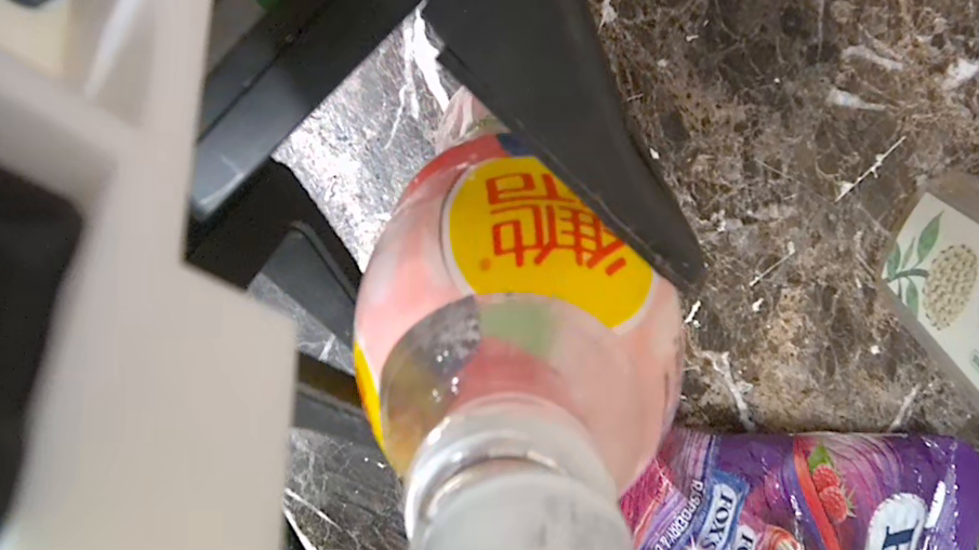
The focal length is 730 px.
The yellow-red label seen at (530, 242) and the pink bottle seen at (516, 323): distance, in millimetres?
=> 14
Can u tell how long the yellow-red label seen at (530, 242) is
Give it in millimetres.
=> 37
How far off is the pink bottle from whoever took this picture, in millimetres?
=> 119
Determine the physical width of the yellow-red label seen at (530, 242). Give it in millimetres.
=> 21
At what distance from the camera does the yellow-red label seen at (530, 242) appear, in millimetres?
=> 127
